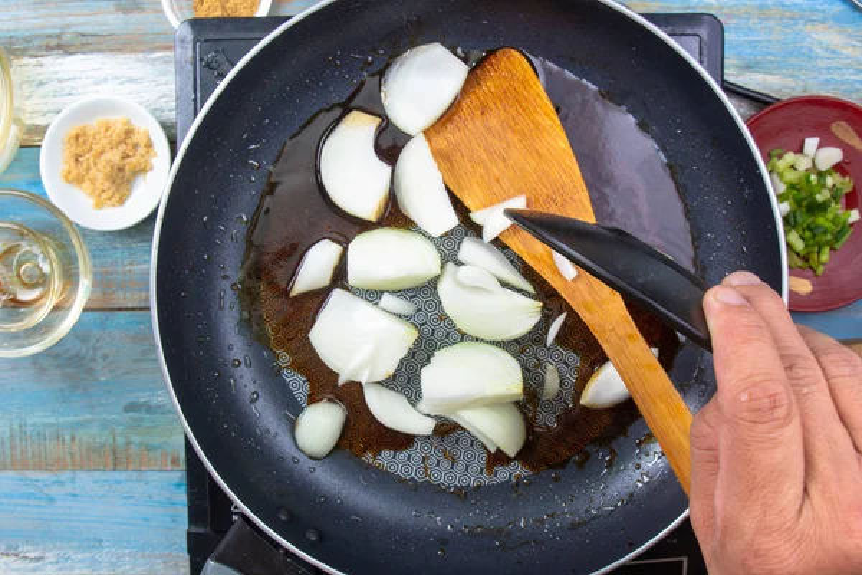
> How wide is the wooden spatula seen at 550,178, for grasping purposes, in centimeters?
7.0 centimeters
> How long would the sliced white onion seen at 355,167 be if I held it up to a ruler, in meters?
0.049 meters
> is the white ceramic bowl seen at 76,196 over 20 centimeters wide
no
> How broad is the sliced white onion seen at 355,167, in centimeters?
3.2 centimeters
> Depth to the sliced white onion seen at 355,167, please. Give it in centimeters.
41.5 centimeters
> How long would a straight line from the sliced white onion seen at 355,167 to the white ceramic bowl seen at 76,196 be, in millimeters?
139 millimeters
